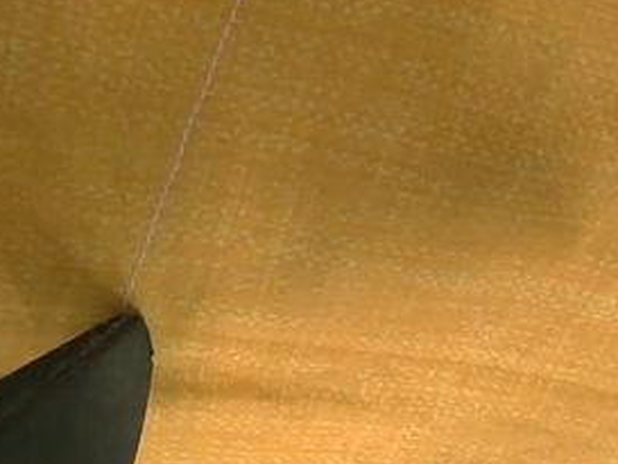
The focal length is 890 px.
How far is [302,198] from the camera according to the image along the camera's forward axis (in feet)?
0.442

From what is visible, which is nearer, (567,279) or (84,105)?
(84,105)

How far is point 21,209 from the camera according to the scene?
0.415 ft

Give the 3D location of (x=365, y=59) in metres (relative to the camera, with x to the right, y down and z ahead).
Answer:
(0.008, -0.024, 0.122)

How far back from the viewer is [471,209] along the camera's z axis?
0.467 ft

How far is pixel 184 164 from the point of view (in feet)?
0.417

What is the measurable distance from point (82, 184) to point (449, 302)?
0.065 meters

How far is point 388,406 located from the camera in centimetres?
16.8

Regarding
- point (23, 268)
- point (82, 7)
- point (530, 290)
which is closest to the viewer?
point (82, 7)

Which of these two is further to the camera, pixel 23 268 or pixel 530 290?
pixel 530 290

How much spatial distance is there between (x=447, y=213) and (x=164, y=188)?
1.77 inches

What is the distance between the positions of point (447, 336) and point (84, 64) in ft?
0.263

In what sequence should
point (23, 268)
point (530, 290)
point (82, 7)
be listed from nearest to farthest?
point (82, 7) → point (23, 268) → point (530, 290)

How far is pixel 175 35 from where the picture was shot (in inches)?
4.54

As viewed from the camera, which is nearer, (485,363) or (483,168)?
(483,168)

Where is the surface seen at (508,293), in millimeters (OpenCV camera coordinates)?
(35, 11, 156)

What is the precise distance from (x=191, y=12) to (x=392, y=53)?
2.8cm

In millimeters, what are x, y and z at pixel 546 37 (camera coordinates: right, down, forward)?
(35, -28, 126)

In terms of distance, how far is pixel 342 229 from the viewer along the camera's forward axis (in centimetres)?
14.0

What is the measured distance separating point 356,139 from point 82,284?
1.84 inches

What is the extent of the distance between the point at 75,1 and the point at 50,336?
5.6 cm

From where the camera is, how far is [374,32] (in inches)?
4.74

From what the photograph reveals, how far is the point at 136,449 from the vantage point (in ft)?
0.480
